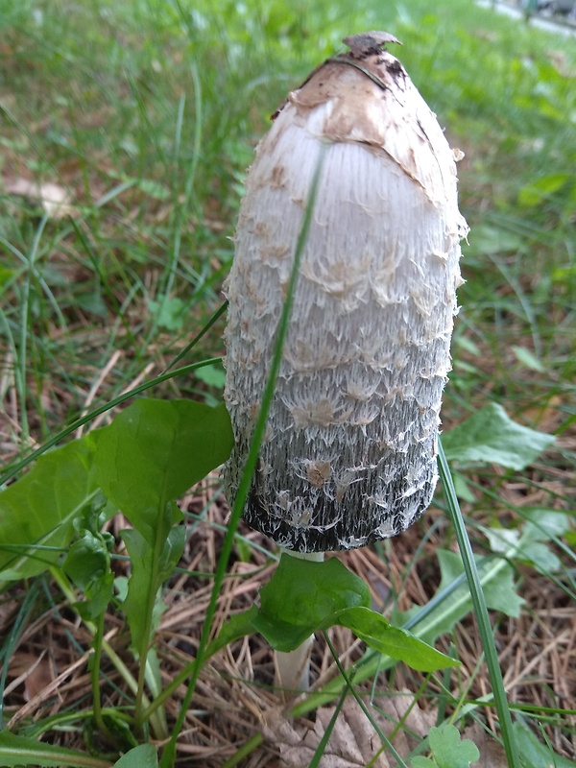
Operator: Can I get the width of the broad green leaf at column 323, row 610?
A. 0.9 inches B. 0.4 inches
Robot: A. 0.9 inches
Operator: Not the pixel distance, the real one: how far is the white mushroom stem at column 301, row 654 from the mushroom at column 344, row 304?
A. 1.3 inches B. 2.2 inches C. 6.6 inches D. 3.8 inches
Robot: D. 3.8 inches
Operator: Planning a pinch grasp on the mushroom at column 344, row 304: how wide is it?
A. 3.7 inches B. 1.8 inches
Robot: B. 1.8 inches
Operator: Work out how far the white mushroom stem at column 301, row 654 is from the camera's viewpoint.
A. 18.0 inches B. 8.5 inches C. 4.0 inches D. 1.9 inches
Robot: B. 8.5 inches
